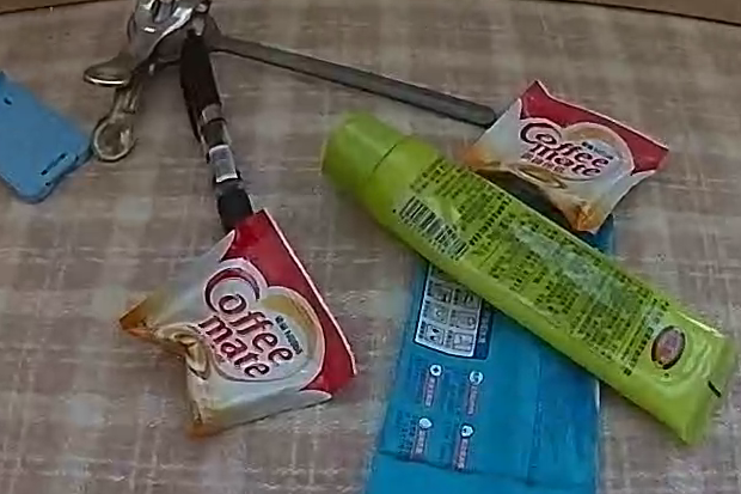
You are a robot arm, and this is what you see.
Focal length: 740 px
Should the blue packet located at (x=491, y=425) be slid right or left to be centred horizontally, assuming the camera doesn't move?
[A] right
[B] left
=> B
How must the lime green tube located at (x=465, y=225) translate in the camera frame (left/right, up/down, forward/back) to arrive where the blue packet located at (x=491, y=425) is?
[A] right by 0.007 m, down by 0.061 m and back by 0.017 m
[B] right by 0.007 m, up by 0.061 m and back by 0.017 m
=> A
